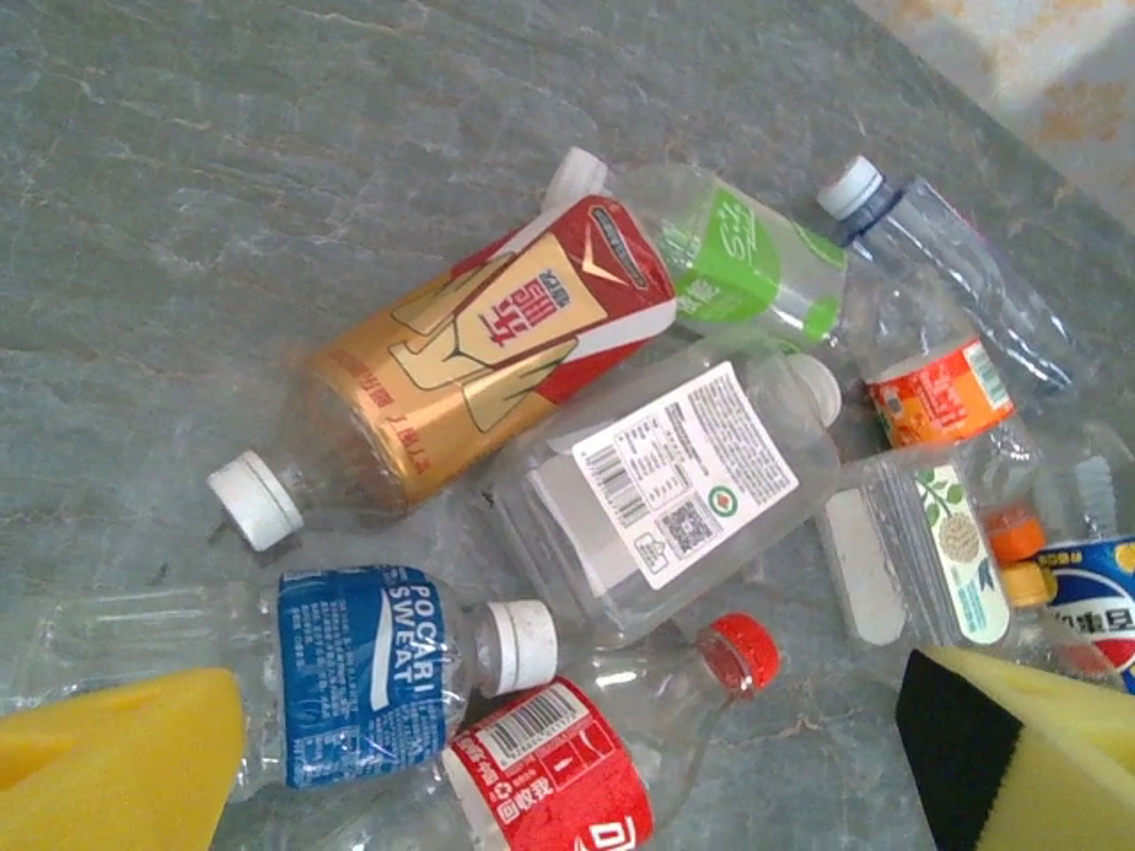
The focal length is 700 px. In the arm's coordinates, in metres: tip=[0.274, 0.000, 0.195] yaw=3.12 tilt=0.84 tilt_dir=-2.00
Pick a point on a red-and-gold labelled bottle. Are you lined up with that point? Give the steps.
Red-and-gold labelled bottle: at (479, 355)
Where the gripper would land if lowered straight down: (396, 663)
Offset right in the picture ≈ 0.021 m
Offset up in the picture ≈ 0.099 m
Picture right, in the arm's axes = (cos(yaw), sin(yaw)) = (cos(3.12), sin(3.12)) = (-1.000, 0.022)
Picture up, in the arm's axes = (-sin(yaw), cos(yaw)) = (-0.022, -1.000)
Move = offset right × picture right + offset up × picture up = 0.021 × (-1.000, 0.022) + 0.099 × (-0.022, -1.000) = (-0.023, -0.099) m
Target = tip + move = (0.274, 0.000) + (-0.023, -0.099) = (0.251, -0.099) m
Distance to move = √((-0.023)² + (-0.099)²) = 0.102 m
Lined up (within 0.02 m)? 0.102 ≥ 0.02, so no
